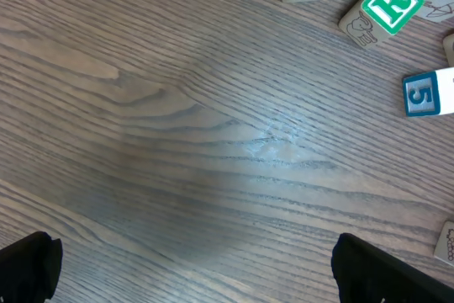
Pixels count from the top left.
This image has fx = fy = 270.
- if the hand moves 88 mm straight ahead, does it still fall short of the tan block located at (362, 29)
Return JSON.
- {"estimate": true}
- In which lateral direction, left or right, does the tan block located at (362, 29) sit relative to the gripper? Return JSON.
- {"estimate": "right"}
- In the tool frame, where vertically is the tan block located at (362, 29) compared with the gripper's line of pointing? [millimeters] No need to be exact. Return JSON. Use signs: + is up.
- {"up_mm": 66}
